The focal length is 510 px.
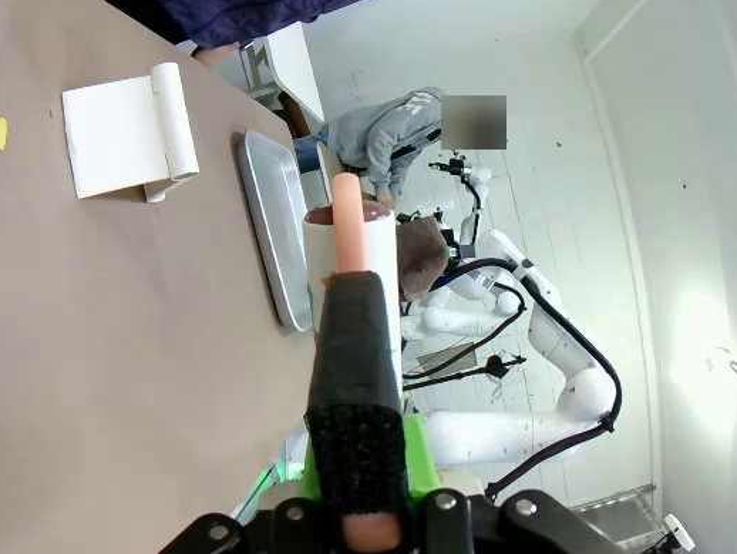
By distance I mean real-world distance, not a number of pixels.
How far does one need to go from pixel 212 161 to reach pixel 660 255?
335.6 centimetres

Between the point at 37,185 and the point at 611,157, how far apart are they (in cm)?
404.2

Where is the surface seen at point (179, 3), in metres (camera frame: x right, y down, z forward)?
(-0.276, -0.409, 0.655)

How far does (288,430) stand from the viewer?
2.518ft

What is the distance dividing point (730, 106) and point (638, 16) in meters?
0.989

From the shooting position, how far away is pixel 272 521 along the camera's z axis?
0.322 feet

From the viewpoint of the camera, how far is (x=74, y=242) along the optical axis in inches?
14.90

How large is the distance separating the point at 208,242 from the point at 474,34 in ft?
11.861

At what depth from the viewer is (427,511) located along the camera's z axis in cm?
10.0

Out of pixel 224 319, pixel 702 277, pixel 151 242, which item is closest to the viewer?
pixel 151 242

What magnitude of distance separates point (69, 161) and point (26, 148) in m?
0.056

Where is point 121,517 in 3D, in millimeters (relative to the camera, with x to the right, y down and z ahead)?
(-198, 188, 346)

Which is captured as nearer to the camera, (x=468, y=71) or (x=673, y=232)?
(x=673, y=232)

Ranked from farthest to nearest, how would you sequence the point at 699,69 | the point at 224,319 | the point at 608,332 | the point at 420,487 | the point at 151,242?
the point at 608,332, the point at 699,69, the point at 224,319, the point at 151,242, the point at 420,487

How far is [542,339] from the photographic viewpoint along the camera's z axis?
112.5cm

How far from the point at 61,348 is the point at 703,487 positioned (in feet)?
12.586

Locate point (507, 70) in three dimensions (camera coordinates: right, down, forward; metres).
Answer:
(1.096, -1.659, 3.788)

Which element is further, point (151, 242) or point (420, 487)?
point (151, 242)

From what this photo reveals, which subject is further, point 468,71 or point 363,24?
point 468,71

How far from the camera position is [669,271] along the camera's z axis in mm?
3086

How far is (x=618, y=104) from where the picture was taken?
3.294m

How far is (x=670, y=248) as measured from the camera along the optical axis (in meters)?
3.016

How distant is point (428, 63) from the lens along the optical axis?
3.891 metres
